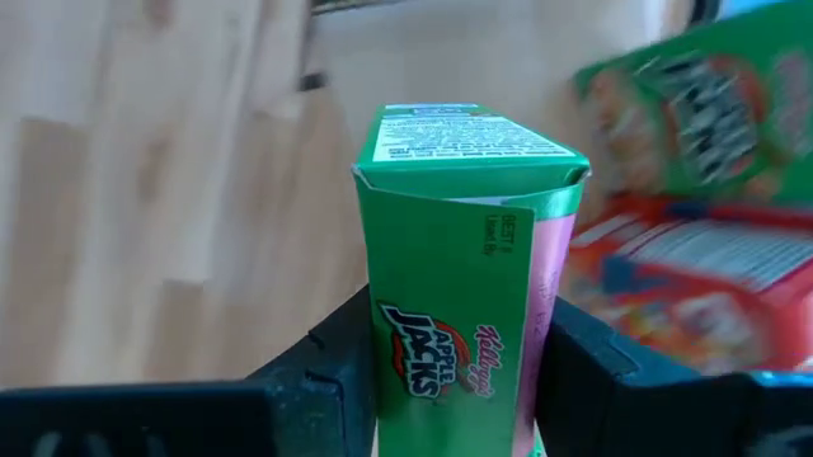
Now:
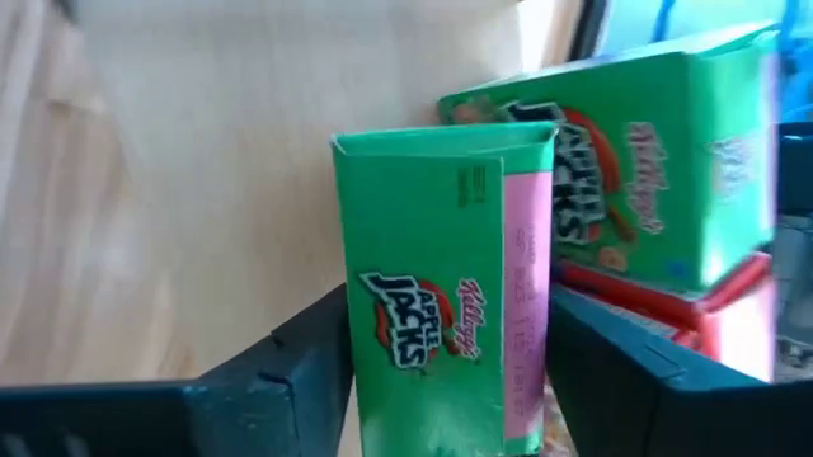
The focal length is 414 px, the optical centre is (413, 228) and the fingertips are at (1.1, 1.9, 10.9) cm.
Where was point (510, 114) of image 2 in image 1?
[650, 70]
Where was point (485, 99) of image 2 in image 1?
[621, 66]
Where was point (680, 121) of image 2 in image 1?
out of view
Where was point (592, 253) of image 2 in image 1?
[738, 186]
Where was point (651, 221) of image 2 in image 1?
[805, 140]
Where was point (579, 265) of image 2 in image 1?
[719, 203]
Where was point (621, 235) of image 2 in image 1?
[772, 160]
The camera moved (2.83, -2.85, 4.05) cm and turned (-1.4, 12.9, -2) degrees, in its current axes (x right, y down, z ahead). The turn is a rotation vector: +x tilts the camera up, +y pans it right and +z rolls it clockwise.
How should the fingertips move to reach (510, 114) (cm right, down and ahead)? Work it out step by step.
Match in image 1: (650, 70)
Lens distortion: small, but the point shifts too little to triangulate reliably
Depth by eye ≈ 16.4 cm
Right of the camera = (x - centre x) · depth / focal length = (510 - 413) · 16.4 / 414 = 3.8 cm
Down from the camera = (y - centre y) · depth / focal length = (114 - 228) · 16.4 / 414 = -4.5 cm
From the fingertips = (right, down, depth) - fingertips = (3.8, -4.5, 16.4) - (1.1, 1.9, 10.9) = (2.7, -6.4, 5.5) cm
Is that point where the fingertips would close? no
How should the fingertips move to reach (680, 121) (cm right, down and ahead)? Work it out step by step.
Match in image 1: out of view, so can't triangulate
Depth by eye ≈ 11.1 cm
Right of the camera = (x - centre x) · depth / focal length = (680 - 413) · 11.1 / 414 = 7.2 cm
Down from the camera = (y - centre y) · depth / focal length = (121 - 228) · 11.1 / 414 = -2.9 cm
From the fingertips = (right, down, depth) - fingertips = (7.2, -2.9, 11.1) - (1.1, 1.9, 10.9) = (6.1, -4.8, 0.2) cm
Is that point where the fingertips would close? no
